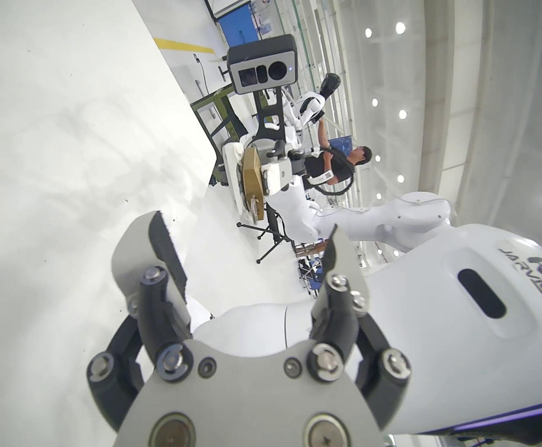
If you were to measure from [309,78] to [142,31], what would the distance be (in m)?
6.11

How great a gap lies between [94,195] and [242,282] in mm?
2047

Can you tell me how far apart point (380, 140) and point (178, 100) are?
619.6 centimetres

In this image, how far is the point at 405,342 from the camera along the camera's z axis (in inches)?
9.76

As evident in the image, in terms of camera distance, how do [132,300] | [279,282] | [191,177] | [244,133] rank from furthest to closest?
[279,282] → [244,133] → [191,177] → [132,300]

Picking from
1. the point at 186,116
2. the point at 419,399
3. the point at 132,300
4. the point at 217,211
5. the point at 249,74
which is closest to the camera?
the point at 132,300

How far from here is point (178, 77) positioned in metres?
2.13

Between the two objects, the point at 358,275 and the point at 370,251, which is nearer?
the point at 358,275

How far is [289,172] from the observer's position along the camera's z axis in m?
0.18

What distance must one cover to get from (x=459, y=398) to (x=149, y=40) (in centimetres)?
82.4

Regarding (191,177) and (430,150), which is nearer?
(191,177)

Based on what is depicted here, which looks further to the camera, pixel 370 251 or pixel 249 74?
pixel 370 251

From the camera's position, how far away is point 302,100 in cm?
228.3

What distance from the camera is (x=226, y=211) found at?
2.30 metres

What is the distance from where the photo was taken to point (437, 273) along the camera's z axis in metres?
0.27

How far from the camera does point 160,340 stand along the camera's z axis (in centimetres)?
6.5

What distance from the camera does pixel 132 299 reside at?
7.9 cm

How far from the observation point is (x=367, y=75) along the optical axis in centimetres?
461.4

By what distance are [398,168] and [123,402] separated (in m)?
6.46

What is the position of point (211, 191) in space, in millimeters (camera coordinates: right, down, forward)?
(-454, -343, 2047)

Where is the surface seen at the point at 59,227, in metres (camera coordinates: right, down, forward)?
(-0.191, 0.002, 0.186)

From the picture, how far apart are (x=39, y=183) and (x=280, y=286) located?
367.1 cm

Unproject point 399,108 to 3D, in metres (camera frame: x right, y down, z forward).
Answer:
(3.284, -2.690, 4.433)
